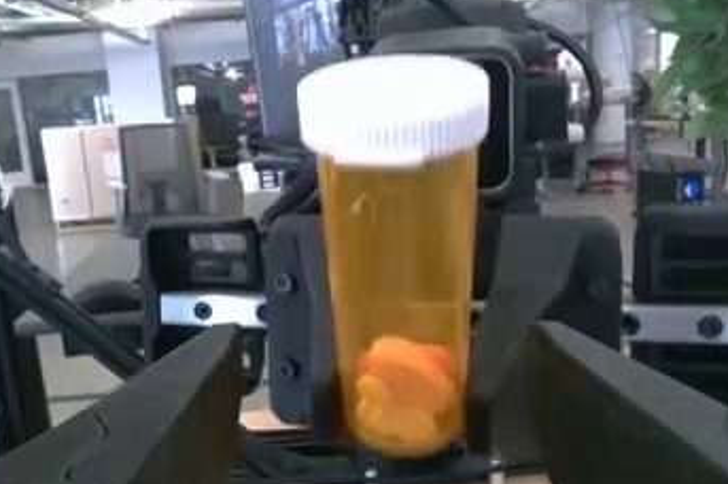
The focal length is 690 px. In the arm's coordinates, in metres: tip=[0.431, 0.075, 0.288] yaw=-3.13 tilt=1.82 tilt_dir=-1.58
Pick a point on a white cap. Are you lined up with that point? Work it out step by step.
White cap: at (391, 107)
Spot straight below the gripper: (388, 351)
Offset right in the picture ≈ 0.003 m
Offset up in the picture ≈ -0.013 m, ignoring height (the point only appears above the landing spot because of the viewpoint)
Picture right, in the arm's axes = (cos(yaw), sin(yaw)) = (cos(-3.13), sin(-3.13)) = (-1.000, -0.012)
Picture up, in the arm's axes = (-sin(yaw), cos(yaw)) = (0.012, -1.000)
Move = offset right · picture right + offset up · picture up = 0.003 · (-1.000, -0.012) + (-0.013) · (0.012, -1.000) = (-0.003, 0.013) m
Target = tip + move = (0.431, 0.075) + (-0.003, 0.013) = (0.428, 0.088) m
Length of the move = √((-0.003)² + 0.013²) = 0.013 m
Lined up (within 0.02 m)? 0.013 < 0.02, so yes
